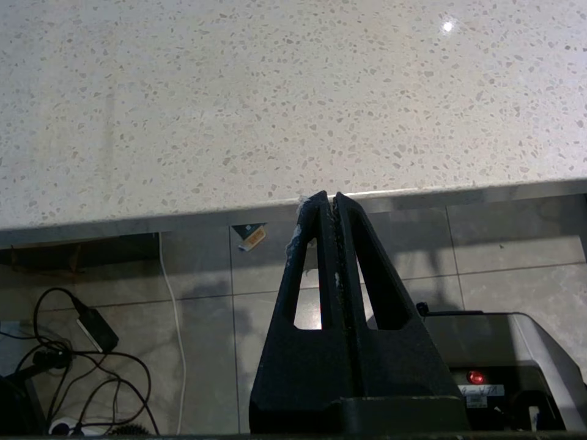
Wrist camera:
Please report the distance between the lens and the surface at 93,33. In centimetres, please. Tell me briefly. The surface at 93,33 sits about 27.1cm away.
Work out how far the surface at 226,357 is from the camera's viewpoint. In centimetres, please. Tell me briefly. About 101.7cm from the camera.
Give me the depth of the surface at 263,289. In centimetres, please. Tell me briefly. Maybe 105.8cm.
Give me the depth of the surface at 313,33. In centimetres, please. Tell me briefly. It's 26.7cm away.
does the surface at 515,165 sit further than 10cm away from the lens
Write 1 for yes and 0 for no. 1
How far away from the viewer does the surface at 522,41 sit? In centimetres, please. Tell me briefly. Estimated at 26.5cm.
How far does the surface at 1,94 lie from the point of view of this shot? In centimetres, please. Tell me briefly. That's 26.1cm.
Distance, the surface at 93,33 to the surface at 515,165? In centimetres, please. Tell me briefly. It comes to 29.0cm.
